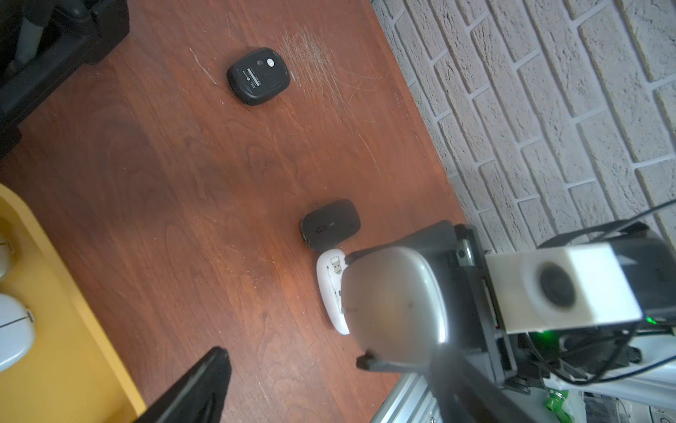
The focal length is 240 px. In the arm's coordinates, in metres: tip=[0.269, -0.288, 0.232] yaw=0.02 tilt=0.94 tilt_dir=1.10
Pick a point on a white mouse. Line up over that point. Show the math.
White mouse: at (332, 265)
Where the gripper would land: (228, 321)
Error right in the image ~ 0.126 m
Error up in the image ~ 0.065 m
Image right, in the arm's axes = (cos(yaw), sin(yaw)) = (cos(0.02), sin(0.02)) = (1.000, 0.020)
Image up, in the arm's axes = (-sin(yaw), cos(yaw)) = (-0.020, 1.000)
Move = error right * image right + error up * image up = 0.126 * (1.000, 0.020) + 0.065 * (-0.020, 1.000) = (0.125, 0.068) m
Goal = tip + move = (0.269, -0.288) + (0.125, 0.068) = (0.394, -0.220) m
Length of the move = sqrt(0.125**2 + 0.068**2) = 0.142 m
Already lined up (within 0.02 m)? 0.142 >= 0.02, so no
